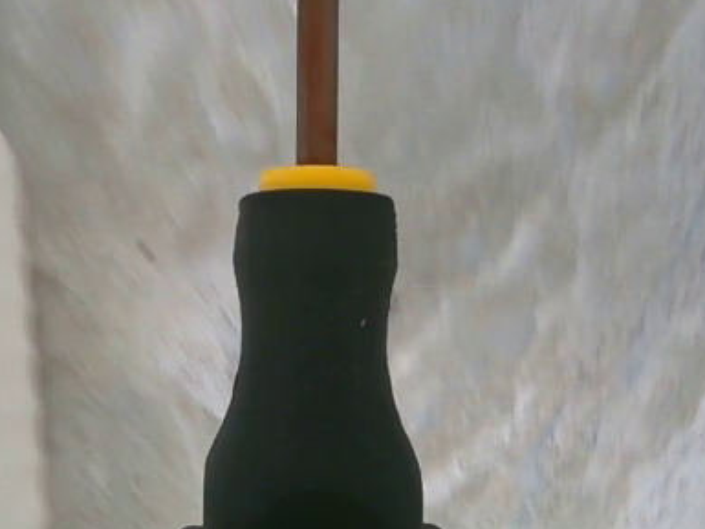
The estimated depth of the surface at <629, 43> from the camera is 20.9cm.
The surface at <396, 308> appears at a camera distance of 20.4cm.
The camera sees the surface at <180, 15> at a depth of 22.1cm.
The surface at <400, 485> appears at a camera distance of 7.5cm.
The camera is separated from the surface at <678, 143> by 20.4cm.
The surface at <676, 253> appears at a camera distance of 20.0cm.
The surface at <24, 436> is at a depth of 20.2cm.
